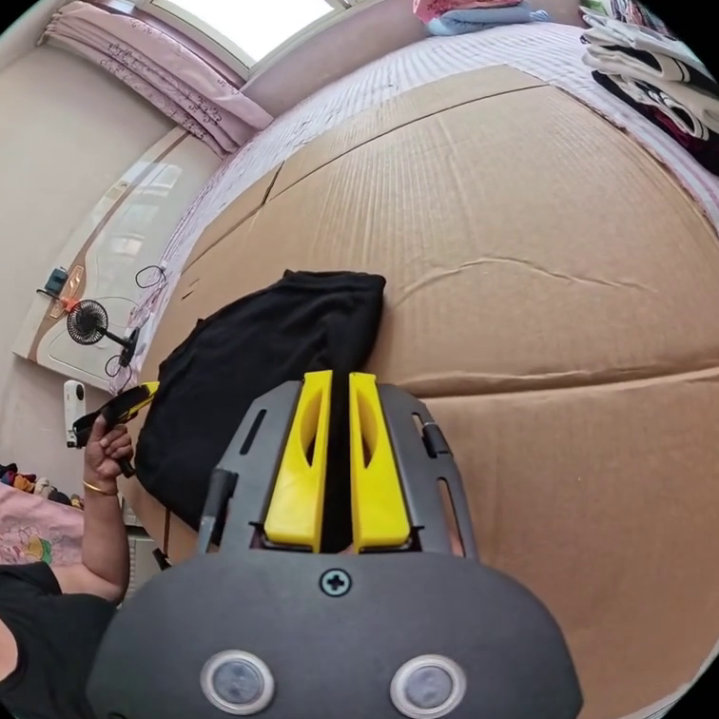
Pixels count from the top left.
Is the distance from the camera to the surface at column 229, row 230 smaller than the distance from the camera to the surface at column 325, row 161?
nope

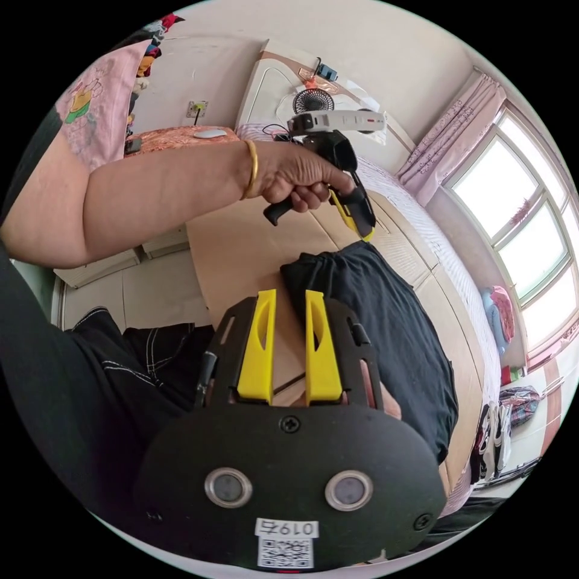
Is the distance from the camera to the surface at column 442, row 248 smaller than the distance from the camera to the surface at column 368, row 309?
nope

